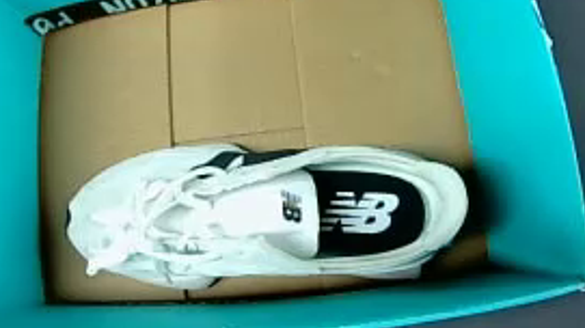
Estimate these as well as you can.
<question>To nest the white shoe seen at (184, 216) onto the black insole, which horizontal direction must the white shoe move as the camera sees it: left or right?</question>
<answer>right</answer>
<question>If the black insole rolls and bumps the white shoe, does the white shoe get pushed right or left as the camera sees it?</question>
<answer>left</answer>
